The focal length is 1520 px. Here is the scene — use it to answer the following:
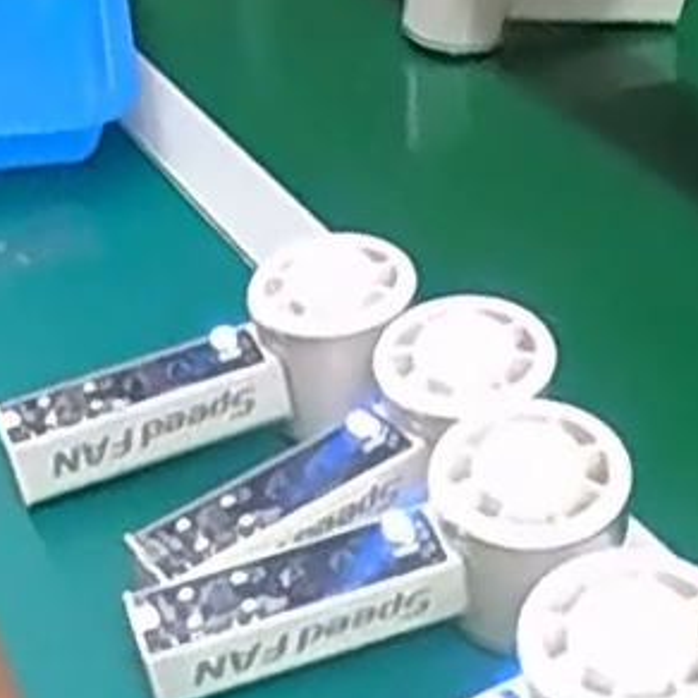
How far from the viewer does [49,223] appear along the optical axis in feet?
2.217

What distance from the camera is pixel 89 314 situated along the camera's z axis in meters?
0.638

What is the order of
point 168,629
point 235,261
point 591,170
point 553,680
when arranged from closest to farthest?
point 553,680 < point 168,629 < point 235,261 < point 591,170

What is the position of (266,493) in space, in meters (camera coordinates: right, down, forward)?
(-0.026, 0.045, 0.470)

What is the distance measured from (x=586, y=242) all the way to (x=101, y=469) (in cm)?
36.4

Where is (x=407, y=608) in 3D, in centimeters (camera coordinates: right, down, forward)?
(1.7, 7.7, 44.8)

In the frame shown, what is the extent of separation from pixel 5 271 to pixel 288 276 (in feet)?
0.610

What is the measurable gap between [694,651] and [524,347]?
131 mm

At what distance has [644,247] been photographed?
755 millimetres

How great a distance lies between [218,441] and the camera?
531mm

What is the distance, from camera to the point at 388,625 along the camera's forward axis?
1.474 feet

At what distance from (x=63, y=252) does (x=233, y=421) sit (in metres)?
0.173

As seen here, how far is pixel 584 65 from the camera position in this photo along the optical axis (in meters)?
0.855

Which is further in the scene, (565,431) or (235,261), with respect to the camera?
(235,261)

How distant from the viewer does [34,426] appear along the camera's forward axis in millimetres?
509

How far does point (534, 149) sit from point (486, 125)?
0.139 feet

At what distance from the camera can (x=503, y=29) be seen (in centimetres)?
84.0

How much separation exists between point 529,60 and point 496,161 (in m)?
0.057

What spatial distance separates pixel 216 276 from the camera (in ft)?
2.118

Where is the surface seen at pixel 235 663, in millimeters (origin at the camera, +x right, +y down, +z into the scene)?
(-33, 91, 436)

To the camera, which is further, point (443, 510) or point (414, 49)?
point (414, 49)

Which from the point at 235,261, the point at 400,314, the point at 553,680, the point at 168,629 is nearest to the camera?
the point at 553,680

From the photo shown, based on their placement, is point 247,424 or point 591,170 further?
point 591,170
